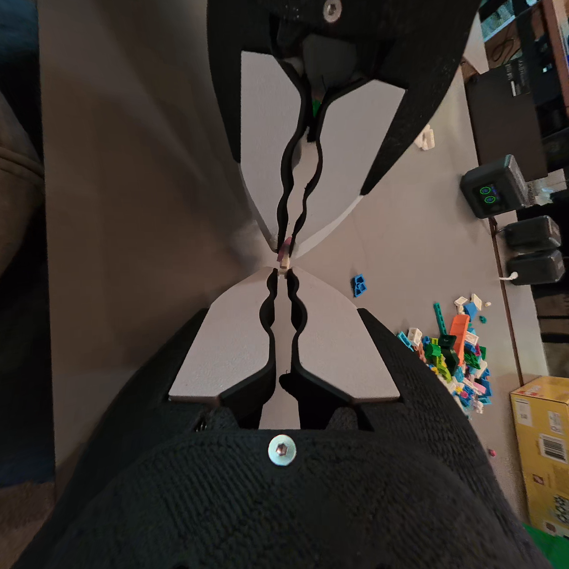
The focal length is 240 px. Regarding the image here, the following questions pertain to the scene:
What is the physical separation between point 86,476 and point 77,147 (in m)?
0.15

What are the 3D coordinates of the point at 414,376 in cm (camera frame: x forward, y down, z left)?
(6.9, 2.7, -3.8)

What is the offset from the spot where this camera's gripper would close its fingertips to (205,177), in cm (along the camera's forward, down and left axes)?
(1.2, -6.2, 5.1)

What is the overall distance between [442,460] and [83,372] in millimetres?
142

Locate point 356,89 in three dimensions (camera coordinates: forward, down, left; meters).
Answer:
(0.090, -0.074, -0.027)

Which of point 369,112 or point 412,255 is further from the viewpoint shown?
point 412,255

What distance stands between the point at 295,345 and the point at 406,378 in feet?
0.11

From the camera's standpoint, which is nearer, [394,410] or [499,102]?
[394,410]

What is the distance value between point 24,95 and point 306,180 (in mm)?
246

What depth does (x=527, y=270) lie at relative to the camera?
0.43 meters

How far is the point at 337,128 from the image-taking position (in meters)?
0.10

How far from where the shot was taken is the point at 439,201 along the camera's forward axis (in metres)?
0.33

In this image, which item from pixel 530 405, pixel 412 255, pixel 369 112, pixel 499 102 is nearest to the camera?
pixel 369 112

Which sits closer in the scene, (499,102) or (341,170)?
(341,170)

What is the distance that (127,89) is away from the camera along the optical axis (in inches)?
5.43

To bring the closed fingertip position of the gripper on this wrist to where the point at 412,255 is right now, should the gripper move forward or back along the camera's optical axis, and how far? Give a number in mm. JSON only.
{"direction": "forward", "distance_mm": 134}

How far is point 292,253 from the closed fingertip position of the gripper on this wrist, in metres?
0.01

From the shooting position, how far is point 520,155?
1.560 ft

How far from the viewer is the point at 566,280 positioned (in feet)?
4.14

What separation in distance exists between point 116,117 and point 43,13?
54mm

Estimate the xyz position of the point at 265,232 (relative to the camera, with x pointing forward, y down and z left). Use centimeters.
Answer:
(14.1, -3.1, 1.2)

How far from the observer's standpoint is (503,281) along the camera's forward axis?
43.3cm

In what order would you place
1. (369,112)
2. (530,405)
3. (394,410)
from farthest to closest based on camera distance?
(530,405)
(369,112)
(394,410)

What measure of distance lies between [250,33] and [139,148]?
0.09m

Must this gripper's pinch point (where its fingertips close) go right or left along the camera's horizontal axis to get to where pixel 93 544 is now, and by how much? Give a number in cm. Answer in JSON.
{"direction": "left", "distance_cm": 3.0}

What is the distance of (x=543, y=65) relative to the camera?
1.27 meters

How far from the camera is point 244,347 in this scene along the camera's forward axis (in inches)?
3.07
